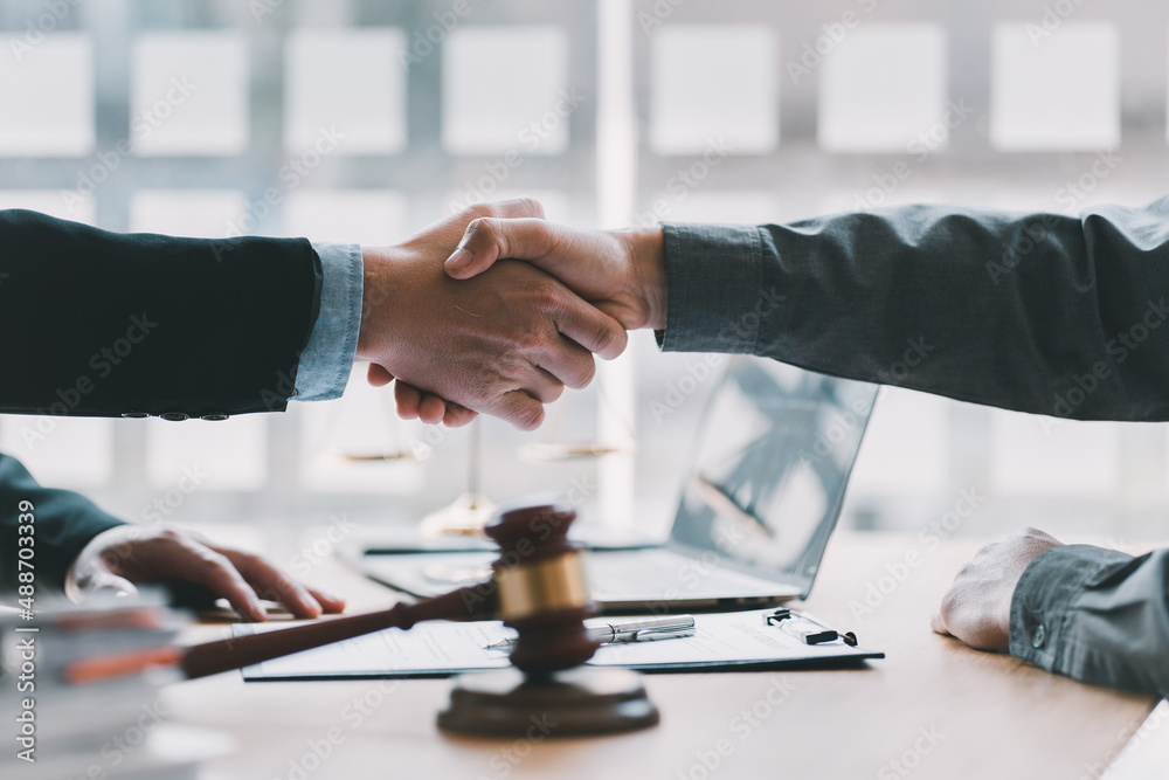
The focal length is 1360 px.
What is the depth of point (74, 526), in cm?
87.8
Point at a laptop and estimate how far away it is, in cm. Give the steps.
Position in the image: (721, 504)
Opposite edges: (388, 585), (862, 437)
Apparent size = sqrt((862 - 388)^2 + (585 - 437)^2) = 497 px
Physical size ≈ 34.8 cm
Depth = focal length * physical size / apparent size = 1360 * 34.8 / 497 = 95.2 cm
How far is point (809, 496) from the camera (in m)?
0.892
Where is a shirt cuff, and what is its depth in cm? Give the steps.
Position in the image: (333, 324)
Opposite edges: (319, 400), (347, 243)
Apparent size = sqrt((347 - 319)^2 + (400 - 243)^2) = 159 px
Physical size ≈ 10.7 cm
Depth = focal length * physical size / apparent size = 1360 * 10.7 / 159 = 91.5 cm
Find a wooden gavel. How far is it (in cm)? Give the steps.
Position in the image: (507, 598)
Opposite edges: (181, 664), (585, 577)
Apparent size = sqrt((585 - 181)^2 + (664 - 577)^2) = 413 px
Physical size ≈ 19.7 cm
Depth = focal length * physical size / apparent size = 1360 * 19.7 / 413 = 64.9 cm
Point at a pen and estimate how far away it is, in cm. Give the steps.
Position in the image: (629, 632)
Opposite edges: (484, 648), (692, 625)
Apparent size = sqrt((692 - 484)^2 + (648 - 625)^2) = 209 px
Physical size ≈ 11.6 cm
Depth = focal length * physical size / apparent size = 1360 * 11.6 / 209 = 75.5 cm
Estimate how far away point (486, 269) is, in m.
0.979
